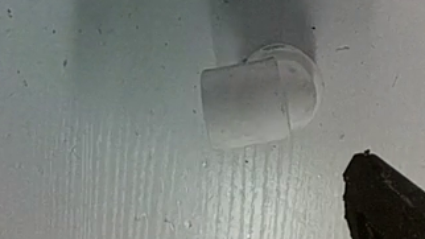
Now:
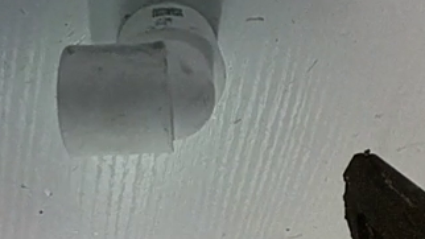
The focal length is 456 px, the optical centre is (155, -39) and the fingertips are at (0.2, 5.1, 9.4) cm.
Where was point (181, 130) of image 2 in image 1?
[294, 112]
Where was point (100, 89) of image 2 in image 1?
[232, 88]
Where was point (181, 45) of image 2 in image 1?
[287, 61]
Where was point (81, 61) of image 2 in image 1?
[216, 73]
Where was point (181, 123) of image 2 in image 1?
[293, 105]
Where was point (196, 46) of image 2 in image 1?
[298, 62]
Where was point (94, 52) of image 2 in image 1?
[225, 68]
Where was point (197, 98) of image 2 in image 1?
[303, 86]
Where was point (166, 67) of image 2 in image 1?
[277, 67]
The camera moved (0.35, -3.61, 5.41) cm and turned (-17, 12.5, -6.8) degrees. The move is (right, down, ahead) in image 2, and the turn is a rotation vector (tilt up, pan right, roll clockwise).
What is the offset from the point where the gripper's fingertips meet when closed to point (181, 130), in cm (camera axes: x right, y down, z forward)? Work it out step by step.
Match in image 1: (294, 112)
Lens distortion: noticeable, but triangulation still works here
Corrected for the turn = (294, 112) rotated by (17, -12.5, 6.8) degrees = (176, -23)
Disparity in y = -23 - 130 = -153 px
Pixels from centre = -23 - (-39) = 16 px
Depth = (focal length × move down - pixels from centre × move ahead) / disparity = (456 × (-3.61) - 16 × 5.41) / (-153) = (-1646.16 - 86.56) / (-153) = -1732.72 / (-153) = 11.3 cm
Right of the camera ≈ 0.7 cm
Down from the camera ≈ 4.4 cm
From the fingertips = (right, down, depth) - fingertips = (0.7, 4.4, 11.3) - (0.2, 5.1, 9.4) = (0.5, -0.7, 1.9) cm
Between the fingers? no
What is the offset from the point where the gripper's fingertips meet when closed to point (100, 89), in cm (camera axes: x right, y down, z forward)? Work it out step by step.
Match in image 1: (232, 88)
Lens distortion: small
Corrected for the turn = (232, 88) rotated by (17, -12.5, 6.8) degrees = (123, -49)
Disparity in y = -49 - 89 = -138 px
Pixels from centre = -49 - (-39) = -10 px
Depth = (focal length × move down - pixels from centre × move ahead) / disparity = (456 × (-3.61) - (-10) × 5.41) / (-138) = (-1646.16 - (-54.1)) / (-138) = -1592.06 / (-138) = 11.5 cm
Right of the camera = (x - centre x) × depth / focal length = (100 - 155) × 11.5 / 456 = -1.4 cm
Down from the camera = (y - centre y) × depth / focal length = (89 - (-39)) × 11.5 / 456 = 3.2 cm
From the fingertips = (right, down, depth) - fingertips = (-1.4, 3.2, 11.5) - (0.2, 5.1, 9.4) = (-1.6, -1.9, 2.1) cm
Between the fingers? no
